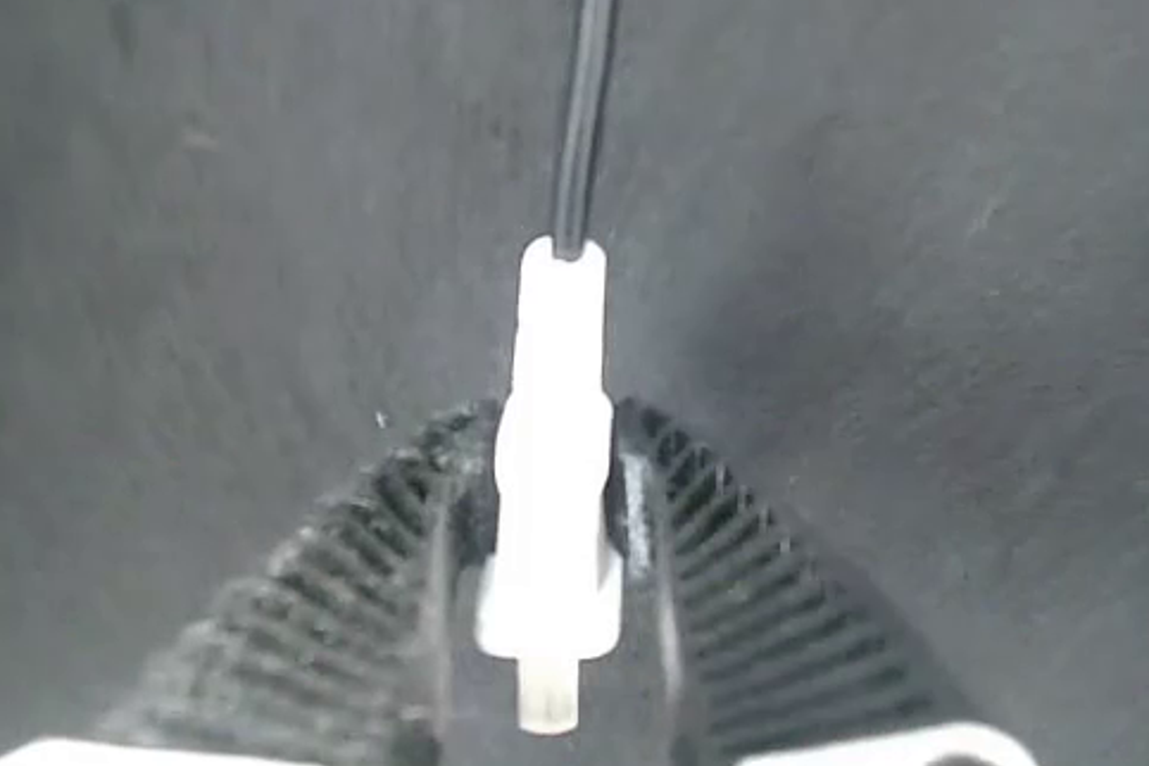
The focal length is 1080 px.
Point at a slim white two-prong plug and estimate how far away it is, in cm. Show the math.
Pixel: (548, 450)
Edges: (539, 734), (579, 253)
Size in the image = sqrt((579 - 539)^2 + (734 - 253)^2) = 483 px
Real size: about 5.6 cm
Depth = focal length * real size / size in the image = 1080 * 5.6 / 483 = 12.5 cm
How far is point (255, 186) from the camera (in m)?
0.153
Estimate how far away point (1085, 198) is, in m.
0.157
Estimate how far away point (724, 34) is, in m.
0.150
